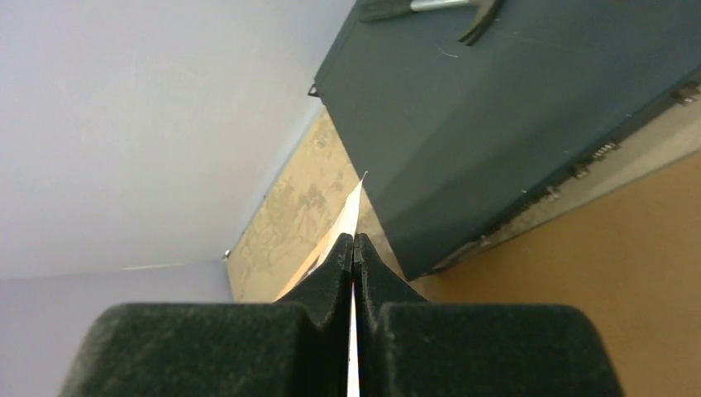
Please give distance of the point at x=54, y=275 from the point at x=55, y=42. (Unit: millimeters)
561 mm

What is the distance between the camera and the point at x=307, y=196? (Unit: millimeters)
562 mm

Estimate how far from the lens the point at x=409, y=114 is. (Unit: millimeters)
334 mm

